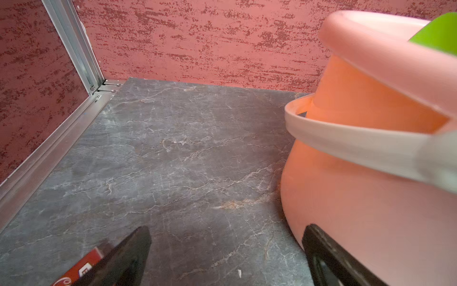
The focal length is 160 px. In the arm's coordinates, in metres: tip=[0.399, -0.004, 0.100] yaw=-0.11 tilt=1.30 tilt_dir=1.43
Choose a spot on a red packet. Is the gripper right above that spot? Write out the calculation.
Red packet: at (94, 256)
Where the gripper would land: (216, 270)
Error right in the image ≈ -0.108 m
Error up in the image ≈ 0.004 m
Image right, in the arm's axes = (cos(yaw), sin(yaw)) = (cos(-0.11), sin(-0.11)) = (0.994, -0.110)
Image up, in the arm's axes = (-sin(yaw), cos(yaw)) = (0.110, 0.994)
Move = error right * image right + error up * image up = -0.108 * (0.994, -0.110) + 0.004 * (0.110, 0.994) = (-0.107, 0.016) m
Target = tip + move = (0.399, -0.004) + (-0.107, 0.016) = (0.292, 0.012) m
Length of the move = sqrt((-0.107)^2 + 0.016^2) = 0.108 m
Lined up (within 0.02 m)? 0.108 >= 0.02, so no
